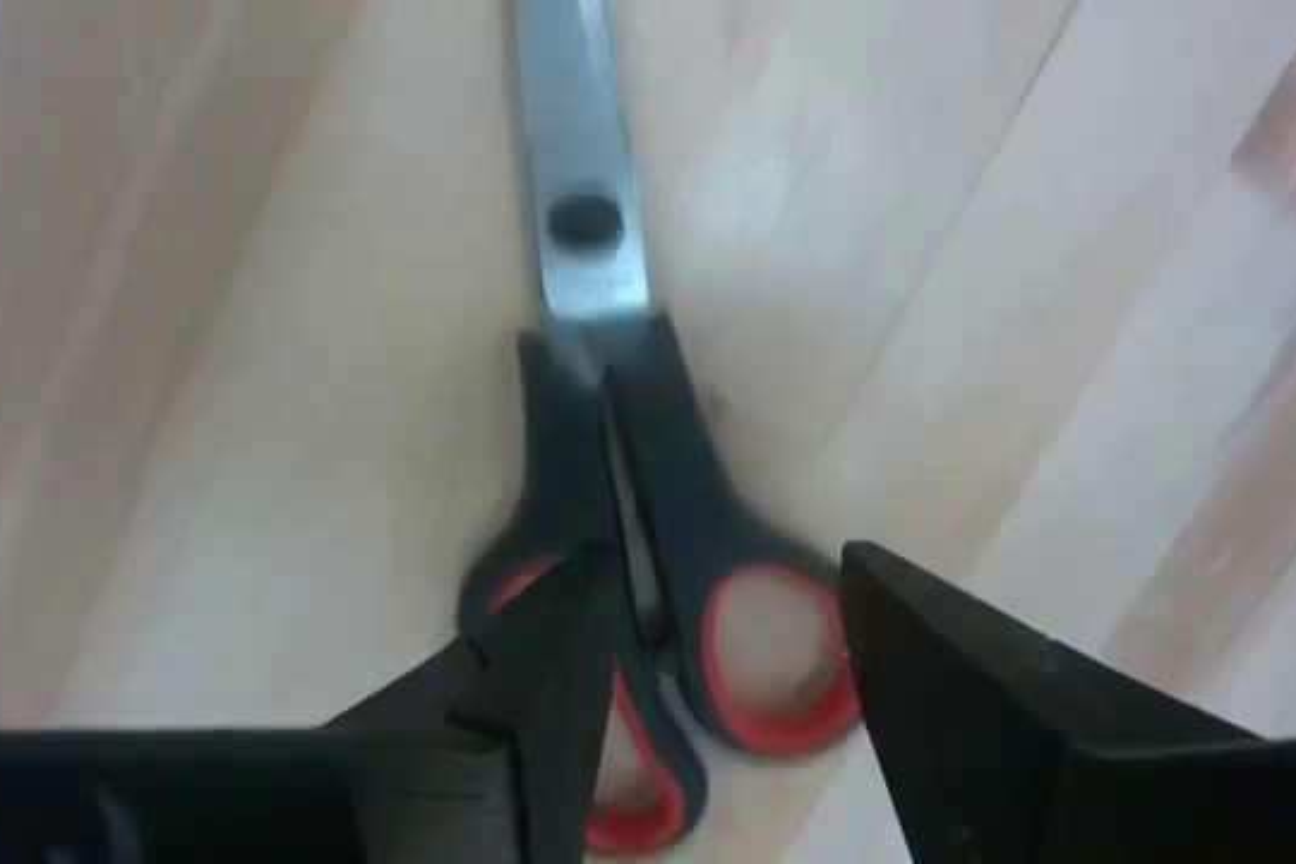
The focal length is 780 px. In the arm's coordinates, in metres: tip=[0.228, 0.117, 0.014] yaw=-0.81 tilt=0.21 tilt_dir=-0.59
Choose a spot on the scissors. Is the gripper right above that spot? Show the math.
Scissors: at (610, 399)
Where the gripper would land: (689, 500)
Gap right in the picture: about -0.012 m
Gap up in the picture: about 0.017 m
Picture right, in the arm's axes = (cos(yaw), sin(yaw)) = (cos(-0.81), sin(-0.81)) = (0.689, -0.724)
Picture up, in the arm's axes = (-sin(yaw), cos(yaw)) = (0.724, 0.689)
Move = gap right * picture right + gap up * picture up = -0.012 * (0.689, -0.724) + 0.017 * (0.724, 0.689) = (0.004, 0.020) m
New position = tip + move = (0.228, 0.117) + (0.004, 0.020) = (0.232, 0.137) m
Length of the move = sqrt(0.004^2 + 0.020^2) = 0.02040 m
Lined up (within 0.02 m)? 0.02040 >= 0.02, so no
